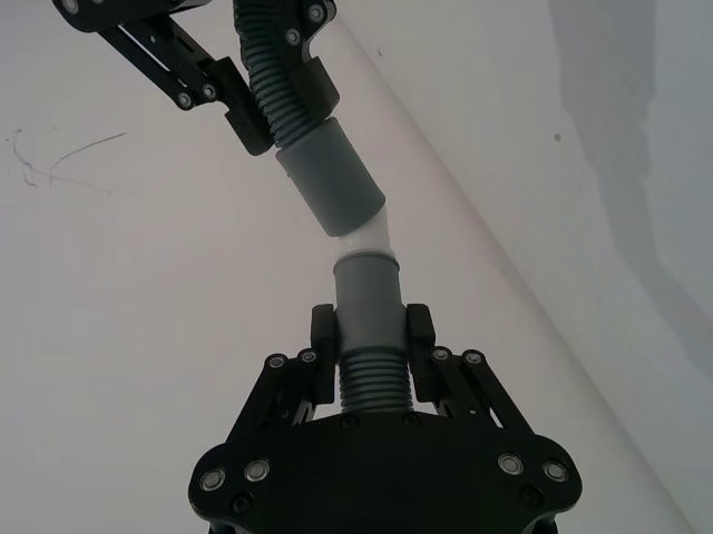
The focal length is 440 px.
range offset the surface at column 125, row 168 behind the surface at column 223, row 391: 6.8 cm
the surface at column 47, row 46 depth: 55.7 cm
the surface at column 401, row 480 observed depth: 10.0 cm
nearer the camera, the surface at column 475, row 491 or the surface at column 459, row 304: the surface at column 475, row 491
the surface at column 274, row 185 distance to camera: 50.8 cm
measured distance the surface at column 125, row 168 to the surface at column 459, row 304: 41.4 cm
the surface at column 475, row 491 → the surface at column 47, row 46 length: 70.9 cm
